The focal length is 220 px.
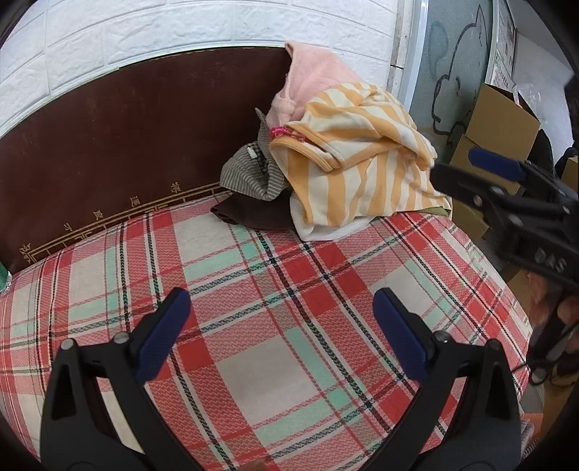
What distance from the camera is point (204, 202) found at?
34.6cm

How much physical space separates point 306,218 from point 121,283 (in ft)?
0.844

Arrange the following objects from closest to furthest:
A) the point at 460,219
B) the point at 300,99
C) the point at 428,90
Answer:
the point at 300,99 → the point at 428,90 → the point at 460,219

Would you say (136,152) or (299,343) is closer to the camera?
(299,343)

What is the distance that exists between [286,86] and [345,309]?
27.9 centimetres

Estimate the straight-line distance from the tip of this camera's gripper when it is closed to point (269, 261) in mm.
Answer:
147

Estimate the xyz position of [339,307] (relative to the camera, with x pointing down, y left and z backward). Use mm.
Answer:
(91, -69, -244)

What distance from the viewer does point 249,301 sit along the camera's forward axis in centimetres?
24.0

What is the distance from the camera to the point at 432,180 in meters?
0.106

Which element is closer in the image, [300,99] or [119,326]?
[119,326]

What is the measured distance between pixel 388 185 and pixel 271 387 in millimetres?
298

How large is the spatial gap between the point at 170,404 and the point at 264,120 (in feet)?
1.165

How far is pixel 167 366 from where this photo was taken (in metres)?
0.178

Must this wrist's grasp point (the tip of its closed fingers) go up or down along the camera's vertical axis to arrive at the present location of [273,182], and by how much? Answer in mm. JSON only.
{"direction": "up", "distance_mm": 86}

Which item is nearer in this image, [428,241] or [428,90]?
[428,241]

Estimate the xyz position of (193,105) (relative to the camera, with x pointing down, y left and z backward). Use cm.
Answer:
(-17.4, 12.4, -26.4)

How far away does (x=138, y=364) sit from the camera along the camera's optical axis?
55 mm

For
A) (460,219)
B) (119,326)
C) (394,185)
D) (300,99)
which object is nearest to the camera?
(119,326)

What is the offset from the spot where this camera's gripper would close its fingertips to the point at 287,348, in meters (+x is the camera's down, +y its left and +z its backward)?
(0.089, -0.007, -0.077)

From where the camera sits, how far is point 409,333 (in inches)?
2.69

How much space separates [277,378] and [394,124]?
30.2 cm

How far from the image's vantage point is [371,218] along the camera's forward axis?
32.8 cm

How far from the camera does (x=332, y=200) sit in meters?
0.253

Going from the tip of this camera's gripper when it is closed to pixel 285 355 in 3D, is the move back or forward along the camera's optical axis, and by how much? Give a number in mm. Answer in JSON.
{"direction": "forward", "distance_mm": 72}

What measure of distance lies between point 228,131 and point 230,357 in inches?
12.18

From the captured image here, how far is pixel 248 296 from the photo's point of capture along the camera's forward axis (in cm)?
24.4

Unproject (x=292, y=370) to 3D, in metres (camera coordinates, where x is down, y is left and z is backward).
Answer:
(0.141, -0.011, -0.192)
